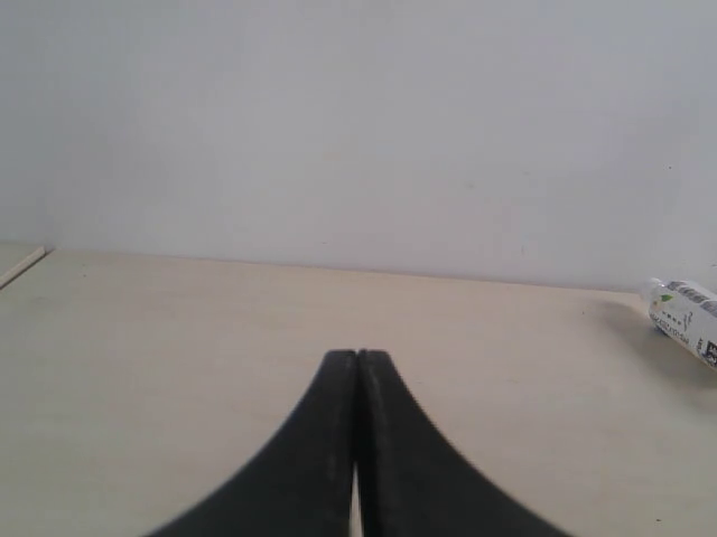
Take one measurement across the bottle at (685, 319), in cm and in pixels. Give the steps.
Physical size: about 5.9 cm
Edge pixels: (672, 337), (707, 291)
Size in pixels = sqrt((707 - 672)^2 + (337 - 291)^2) = 58 px
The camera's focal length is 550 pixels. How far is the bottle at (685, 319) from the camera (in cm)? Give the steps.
Depth = focal length * physical size / size in pixels = 550 * 5.9 / 58 = 55.9 cm
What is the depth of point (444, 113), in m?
0.625
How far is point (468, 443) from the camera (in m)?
0.440
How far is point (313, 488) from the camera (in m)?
0.068
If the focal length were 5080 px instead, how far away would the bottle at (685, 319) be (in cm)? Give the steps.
Depth = focal length * physical size / size in pixels = 5080 * 5.9 / 58 = 516.8 cm
